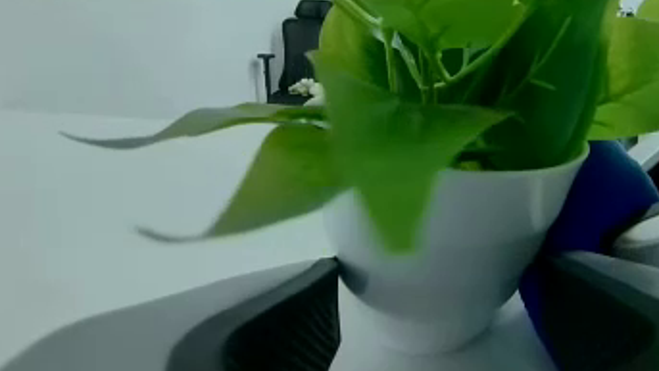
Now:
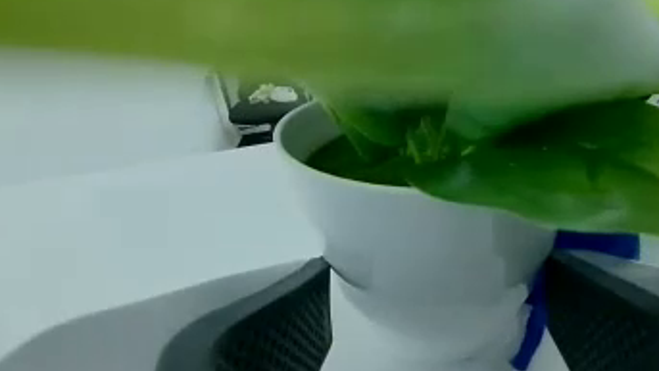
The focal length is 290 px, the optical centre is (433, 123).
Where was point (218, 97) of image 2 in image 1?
[259, 79]
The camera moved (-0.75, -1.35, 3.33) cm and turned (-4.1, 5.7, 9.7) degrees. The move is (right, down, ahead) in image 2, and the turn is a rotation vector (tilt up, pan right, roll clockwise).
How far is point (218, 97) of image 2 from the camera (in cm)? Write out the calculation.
In image 1: (259, 79)
Lens distortion: too large to triangulate
Estimated depth ≈ 166.7 cm
